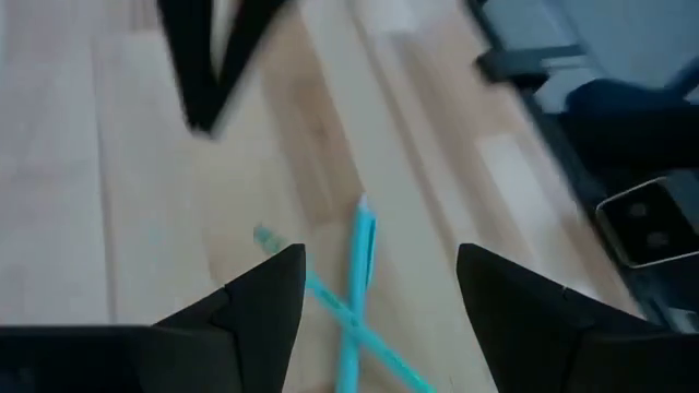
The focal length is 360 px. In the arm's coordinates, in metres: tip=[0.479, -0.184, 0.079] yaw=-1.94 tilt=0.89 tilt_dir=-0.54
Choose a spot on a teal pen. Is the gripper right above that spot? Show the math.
Teal pen: at (365, 218)
Going straight down, the gripper lands at: (341, 313)
Gap right in the picture ≈ 0.011 m
Gap up in the picture ≈ 0.049 m
Picture right, in the arm's axes = (cos(yaw), sin(yaw)) = (cos(-1.94), sin(-1.94)) = (-0.361, -0.933)
Picture up, in the arm's axes = (-sin(yaw), cos(yaw)) = (0.933, -0.361)
Move = gap right × picture right + gap up × picture up = 0.011 × (-0.361, -0.933) + 0.049 × (0.933, -0.361) = (0.042, -0.028) m
Goal = tip + move = (0.479, -0.184) + (0.042, -0.028) = (0.521, -0.212) m
Length of the move = √(0.042² + (-0.028)²) = 0.050 m
Lined up (within 0.02 m)? 0.050 ≥ 0.02, so no
